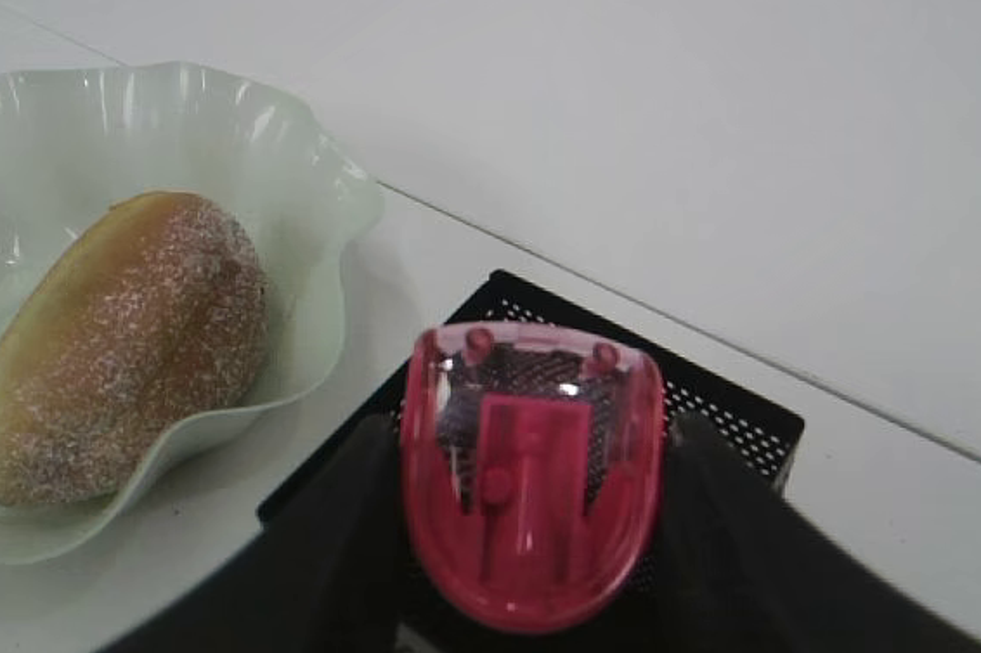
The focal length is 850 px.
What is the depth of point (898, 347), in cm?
30.4
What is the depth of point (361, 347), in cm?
31.6
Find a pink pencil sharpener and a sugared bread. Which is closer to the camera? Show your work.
Pink pencil sharpener: pixel (532, 477), depth ≈ 11.1 cm
Sugared bread: pixel (116, 338), depth ≈ 24.3 cm
Comparison: 11.1 < 24.3
Closer: pink pencil sharpener
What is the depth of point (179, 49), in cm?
47.6
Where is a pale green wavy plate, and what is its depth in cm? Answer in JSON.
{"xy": [307, 208], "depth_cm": 32.5}
